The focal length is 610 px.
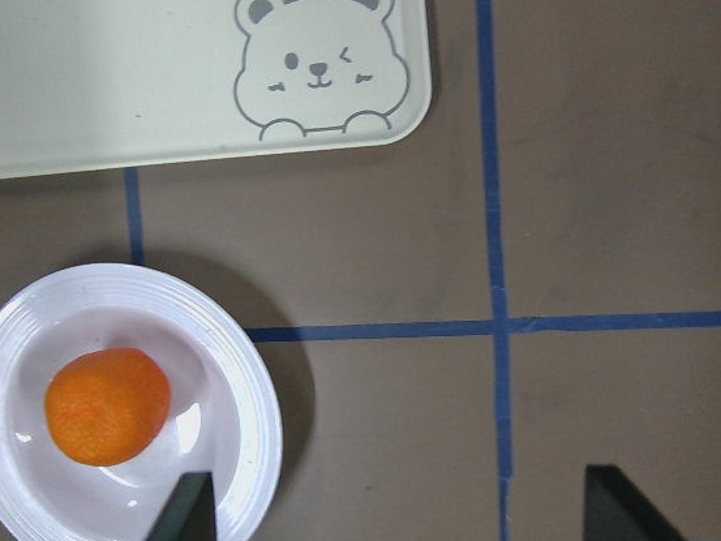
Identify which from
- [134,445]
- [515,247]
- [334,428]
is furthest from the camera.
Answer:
[334,428]

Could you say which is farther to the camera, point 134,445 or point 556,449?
point 556,449

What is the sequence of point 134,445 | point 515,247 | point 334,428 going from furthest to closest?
point 334,428, point 515,247, point 134,445

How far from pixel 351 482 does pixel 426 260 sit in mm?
164

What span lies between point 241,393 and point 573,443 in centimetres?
22.1

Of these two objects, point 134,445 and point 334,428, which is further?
point 334,428

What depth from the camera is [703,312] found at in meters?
0.39

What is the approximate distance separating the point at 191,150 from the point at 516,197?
0.22 m

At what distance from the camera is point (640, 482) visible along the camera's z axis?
1.323 feet

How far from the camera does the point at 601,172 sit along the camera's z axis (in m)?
0.38

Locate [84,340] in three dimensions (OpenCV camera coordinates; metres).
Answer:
(-0.191, 0.049, 0.416)

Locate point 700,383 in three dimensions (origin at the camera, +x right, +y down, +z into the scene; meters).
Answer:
(0.218, 0.073, 0.393)

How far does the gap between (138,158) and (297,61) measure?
126 mm

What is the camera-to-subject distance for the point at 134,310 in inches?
15.58

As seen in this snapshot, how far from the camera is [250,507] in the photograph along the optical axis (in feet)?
1.33

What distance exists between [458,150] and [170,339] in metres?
0.23

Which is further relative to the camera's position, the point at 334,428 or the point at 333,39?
the point at 334,428

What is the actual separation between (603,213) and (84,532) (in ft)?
1.35

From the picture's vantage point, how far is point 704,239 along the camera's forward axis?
383mm

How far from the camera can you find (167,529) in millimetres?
119

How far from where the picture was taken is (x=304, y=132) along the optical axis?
39.6cm

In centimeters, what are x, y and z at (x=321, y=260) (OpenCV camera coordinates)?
(-2.6, -0.7, 40.8)

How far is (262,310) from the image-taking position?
0.42 metres
